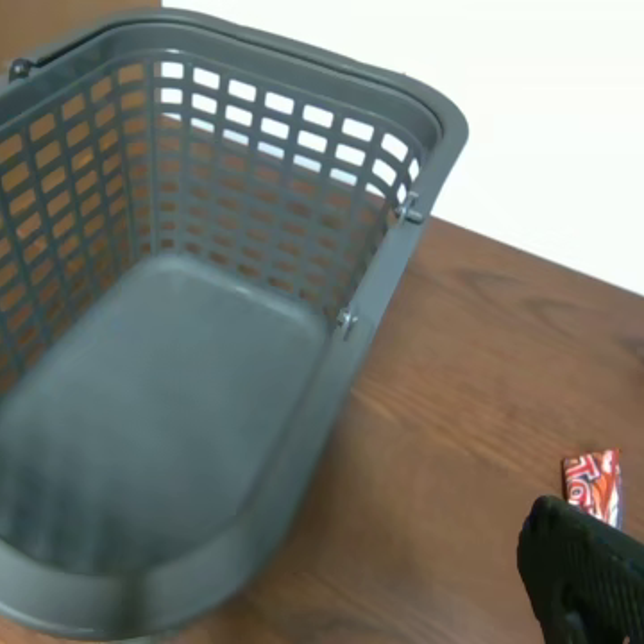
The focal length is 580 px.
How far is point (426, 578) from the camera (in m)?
0.463
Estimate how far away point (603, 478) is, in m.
0.500
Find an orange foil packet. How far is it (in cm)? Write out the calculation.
Location: (591, 473)
Endpoints: (566, 491), (620, 488)
Size in the image = √((620 − 566)² + (491 − 488)²) = 54 px
True size ≈ 4.4 cm
Distance from the camera = focal length × true size ÷ size in the image = 580 × 4.4 ÷ 54 = 47.3 cm
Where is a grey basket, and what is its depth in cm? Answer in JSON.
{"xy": [50, 294], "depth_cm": 51.9}
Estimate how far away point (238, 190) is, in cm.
56.8
